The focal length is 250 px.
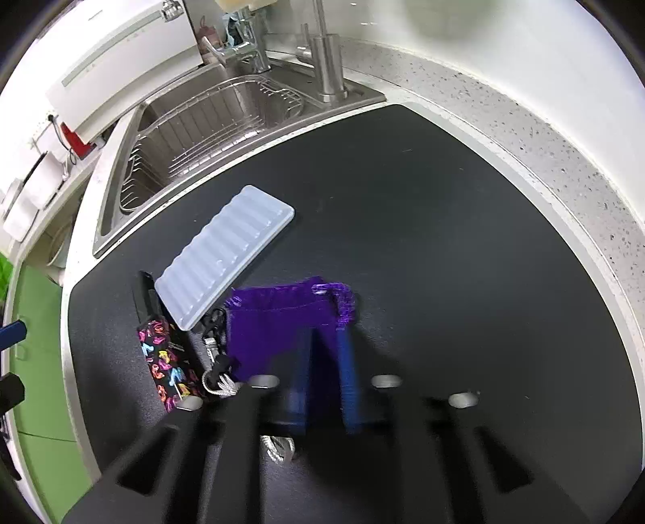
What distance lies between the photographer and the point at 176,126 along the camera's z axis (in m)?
0.389

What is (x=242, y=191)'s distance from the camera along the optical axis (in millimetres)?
170

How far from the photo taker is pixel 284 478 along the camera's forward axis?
9.7 centimetres

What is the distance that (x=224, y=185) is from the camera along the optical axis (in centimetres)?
19.8

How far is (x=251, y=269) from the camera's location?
0.155m

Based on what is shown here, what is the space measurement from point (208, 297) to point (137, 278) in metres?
0.067

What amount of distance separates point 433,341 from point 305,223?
0.110m

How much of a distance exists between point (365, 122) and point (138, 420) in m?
0.329

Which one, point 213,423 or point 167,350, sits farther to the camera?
point 167,350

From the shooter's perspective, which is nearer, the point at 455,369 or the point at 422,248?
the point at 455,369

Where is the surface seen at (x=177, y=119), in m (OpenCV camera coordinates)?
(-0.314, -0.328, 0.379)

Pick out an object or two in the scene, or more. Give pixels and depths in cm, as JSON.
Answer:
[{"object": "bright patterned label", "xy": [167, 358], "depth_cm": 11.1}, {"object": "pale ribbed plastic tray", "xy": [226, 254], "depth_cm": 14.9}, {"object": "purple drawstring pouch", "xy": [279, 322], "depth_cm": 13.0}]

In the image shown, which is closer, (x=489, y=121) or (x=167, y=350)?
(x=167, y=350)

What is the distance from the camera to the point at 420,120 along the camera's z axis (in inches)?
8.46

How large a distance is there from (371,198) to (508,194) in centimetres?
12.4

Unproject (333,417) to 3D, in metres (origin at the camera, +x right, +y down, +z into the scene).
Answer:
(0.005, 0.073, 0.110)

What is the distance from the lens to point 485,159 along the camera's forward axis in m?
0.180

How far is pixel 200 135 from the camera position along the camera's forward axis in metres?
0.435
